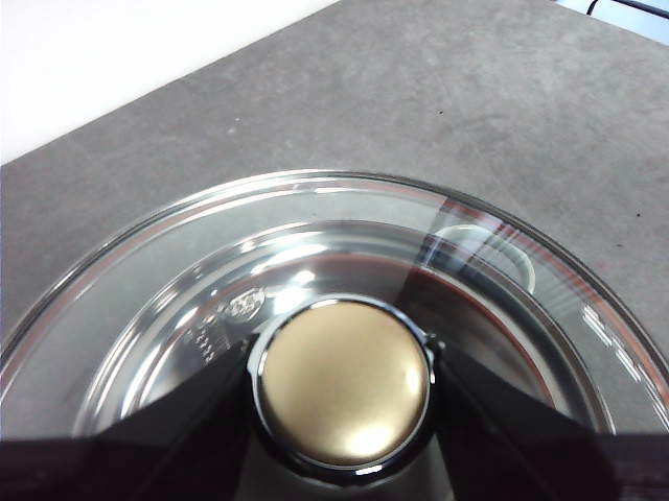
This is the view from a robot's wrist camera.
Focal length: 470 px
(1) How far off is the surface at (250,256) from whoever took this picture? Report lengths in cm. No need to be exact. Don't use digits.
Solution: eighteen centimetres
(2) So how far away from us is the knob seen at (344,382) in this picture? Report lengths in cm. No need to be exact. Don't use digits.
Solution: ten centimetres
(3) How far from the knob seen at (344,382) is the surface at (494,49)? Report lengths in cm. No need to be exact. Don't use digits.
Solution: seventy centimetres
